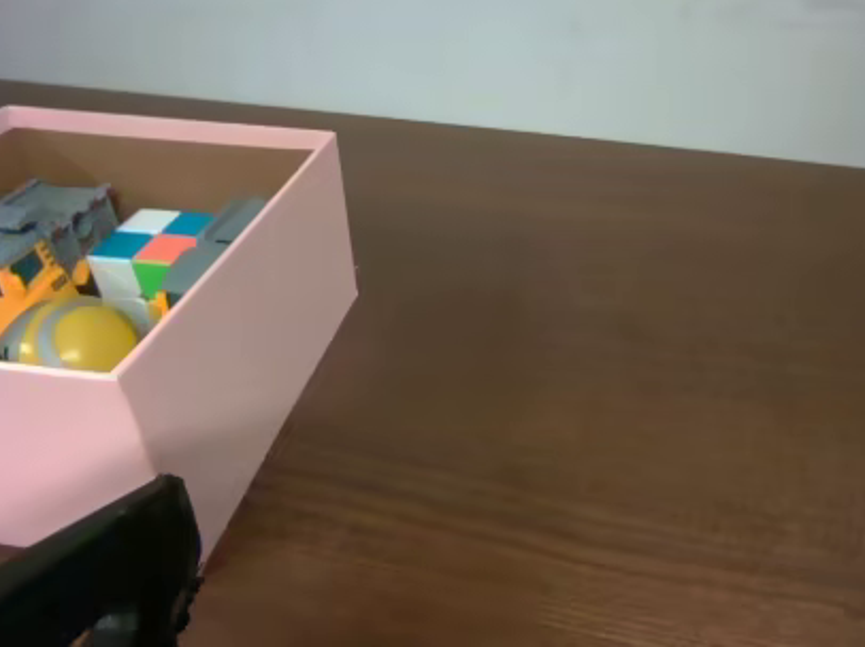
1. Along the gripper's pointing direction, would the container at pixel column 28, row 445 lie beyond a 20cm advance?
No
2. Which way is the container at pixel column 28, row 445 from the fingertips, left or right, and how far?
Roughly 16.8cm to the left.
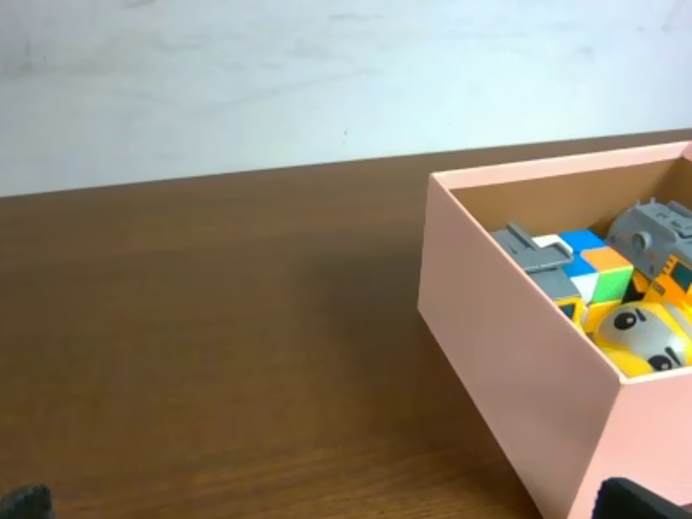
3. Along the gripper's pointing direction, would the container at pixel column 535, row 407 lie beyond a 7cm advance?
Yes
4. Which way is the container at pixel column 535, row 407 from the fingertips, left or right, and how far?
Roughly 9.8cm to the right.
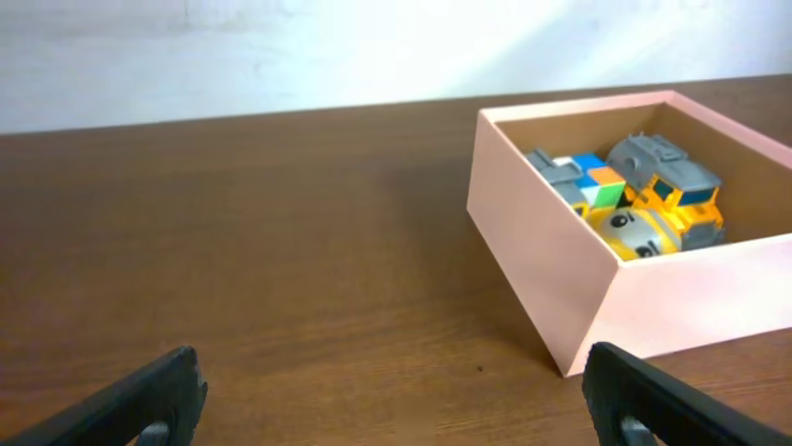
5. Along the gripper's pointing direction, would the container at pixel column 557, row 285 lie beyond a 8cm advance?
Yes
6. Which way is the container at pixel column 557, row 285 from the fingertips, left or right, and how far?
Roughly 10.3cm to the right.
